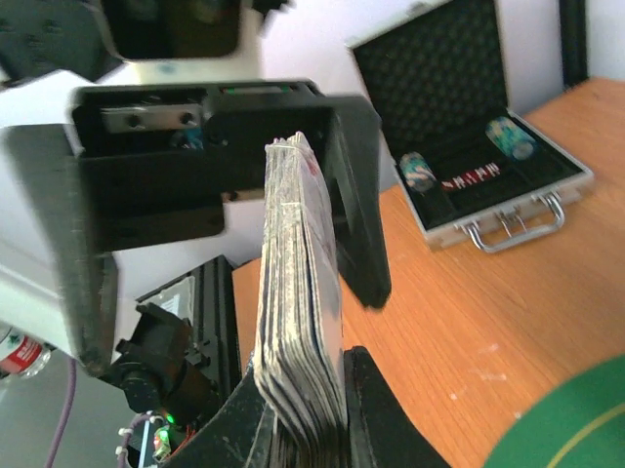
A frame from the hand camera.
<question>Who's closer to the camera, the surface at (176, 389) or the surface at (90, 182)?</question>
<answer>surface at (90, 182)</answer>
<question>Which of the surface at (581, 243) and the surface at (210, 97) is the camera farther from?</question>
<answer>surface at (581, 243)</answer>
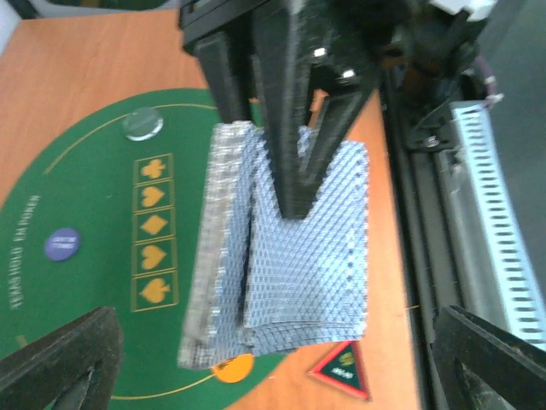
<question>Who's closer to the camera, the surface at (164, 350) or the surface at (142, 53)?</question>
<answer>surface at (164, 350)</answer>
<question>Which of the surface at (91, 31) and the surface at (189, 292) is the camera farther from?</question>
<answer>surface at (91, 31)</answer>
